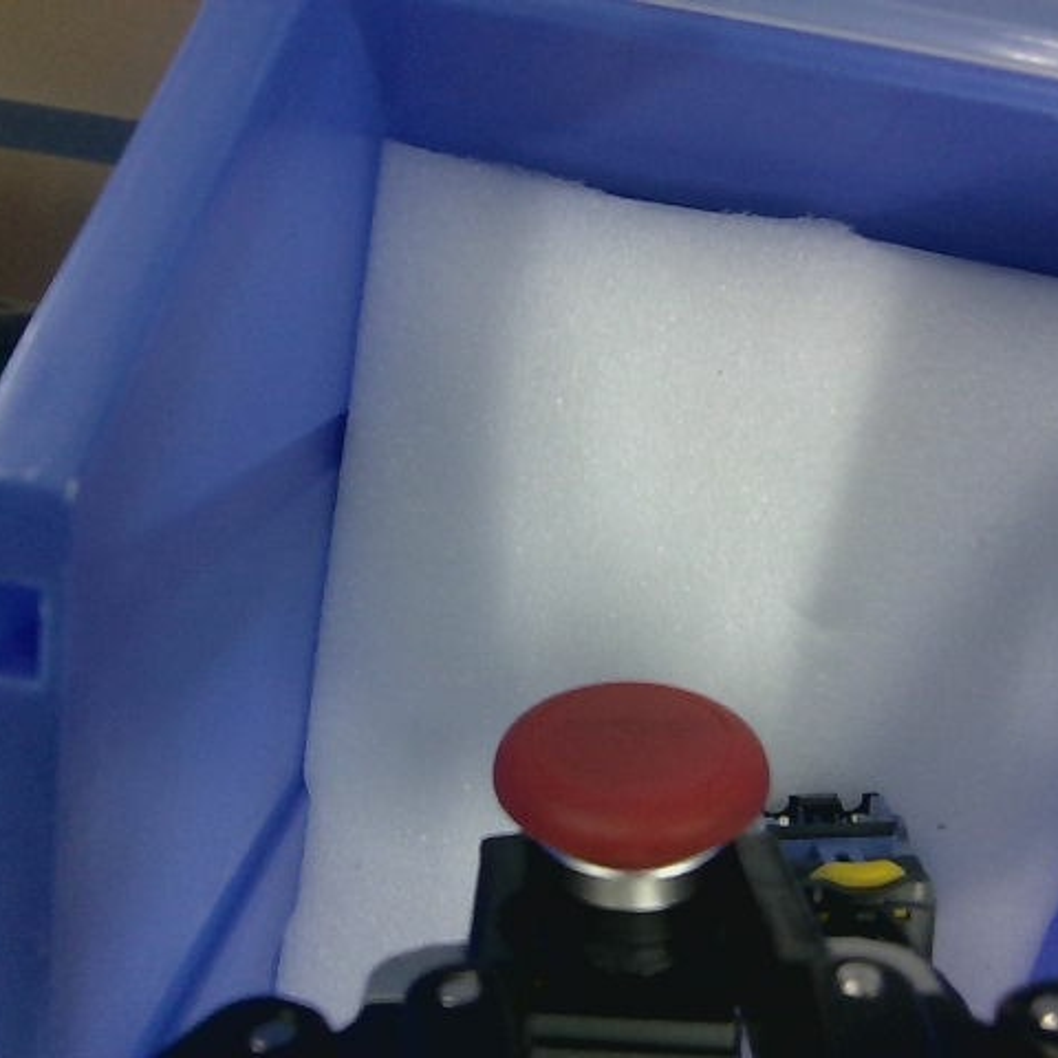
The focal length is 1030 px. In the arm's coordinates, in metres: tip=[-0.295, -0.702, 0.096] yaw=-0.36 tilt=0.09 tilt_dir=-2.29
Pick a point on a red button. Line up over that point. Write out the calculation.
Red button: pixel (629, 776)
Going straight down, the gripper lands at: (628, 898)
Offset right in the image ≈ 0.000 m
Offset up in the image ≈ 0.022 m
Image right, in the arm's axes = (cos(yaw), sin(yaw)) = (cos(-0.36), sin(-0.36)) = (0.936, -0.352)
Image up, in the arm's axes = (-sin(yaw), cos(yaw)) = (0.352, 0.936)
Move = offset right * image right + offset up * image up = 0.000 * (0.936, -0.352) + 0.022 * (0.352, 0.936) = (0.008, 0.021) m
New position = tip + move = (-0.295, -0.702) + (0.008, 0.021) = (-0.287, -0.681) m
Length of the move = sqrt(0.008^2 + 0.021^2) = 0.022 m
Lined up to begin with (within 0.02 m)? 0.022 >= 0.02, so no
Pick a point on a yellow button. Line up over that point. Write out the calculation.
Yellow button: pixel (880, 871)
Going straight down, the gripper lands at: (628, 898)
Offset right in the image ≈ 0.048 m
Offset up in the image ≈ -0.013 m (as if seen from straight overhead; perspective puts the point's pixel above the landing spot)
Image right, in the arm's axes = (cos(yaw), sin(yaw)) = (cos(-0.36), sin(-0.36)) = (0.936, -0.352)
Image up, in the arm's axes = (-sin(yaw), cos(yaw)) = (0.352, 0.936)
Move = offset right * image right + offset up * image up = 0.048 * (0.936, -0.352) + (-0.013) * (0.352, 0.936) = (0.040, -0.029) m
New position = tip + move = (-0.295, -0.702) + (0.040, -0.029) = (-0.255, -0.731) m
Length of the move = sqrt(0.040^2 + (-0.029)^2) = 0.049 m
Lined up to begin with (within 0.02 m)? 0.049 >= 0.02, so no
